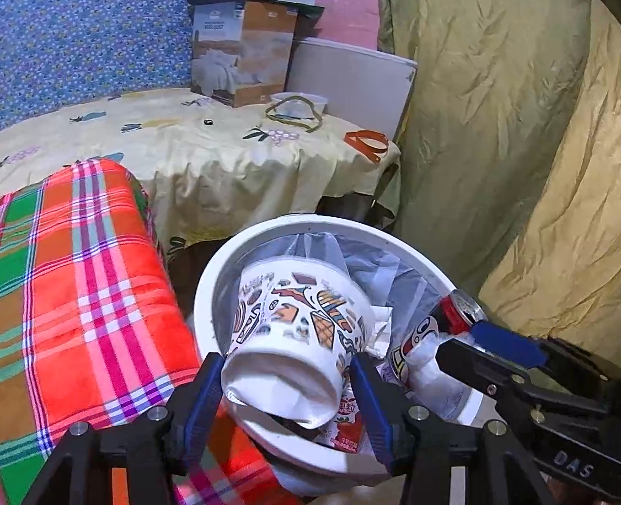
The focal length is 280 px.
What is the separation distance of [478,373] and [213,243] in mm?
609

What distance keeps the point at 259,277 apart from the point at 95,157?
614 mm

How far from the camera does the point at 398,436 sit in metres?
0.06

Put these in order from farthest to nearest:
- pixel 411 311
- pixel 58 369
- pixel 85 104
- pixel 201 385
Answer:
pixel 85 104 → pixel 411 311 → pixel 58 369 → pixel 201 385

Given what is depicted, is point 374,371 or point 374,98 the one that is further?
point 374,98

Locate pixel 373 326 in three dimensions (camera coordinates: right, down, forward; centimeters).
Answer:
(3.5, 4.0, 14.8)

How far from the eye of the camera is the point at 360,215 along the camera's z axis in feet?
3.45

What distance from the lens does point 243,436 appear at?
0.12 m

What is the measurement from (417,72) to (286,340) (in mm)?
1042

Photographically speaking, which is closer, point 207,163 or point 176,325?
point 176,325

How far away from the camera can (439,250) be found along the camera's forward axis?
3.070 feet

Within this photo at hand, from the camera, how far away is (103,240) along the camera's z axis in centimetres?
19.3

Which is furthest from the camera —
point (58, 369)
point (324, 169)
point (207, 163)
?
point (324, 169)

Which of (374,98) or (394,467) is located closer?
(394,467)

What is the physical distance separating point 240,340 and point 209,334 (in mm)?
62

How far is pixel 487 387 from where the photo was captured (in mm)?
103

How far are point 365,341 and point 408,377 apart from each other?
0.355ft

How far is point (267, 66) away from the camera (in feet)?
3.38

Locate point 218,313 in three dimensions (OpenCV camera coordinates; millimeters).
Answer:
(-67, 44, 195)

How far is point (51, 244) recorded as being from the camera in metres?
0.17

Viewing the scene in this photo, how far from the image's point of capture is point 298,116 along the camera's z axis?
3.226 feet

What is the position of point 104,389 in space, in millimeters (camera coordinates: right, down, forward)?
(-111, 71, 109)

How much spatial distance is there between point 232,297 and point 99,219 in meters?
0.15
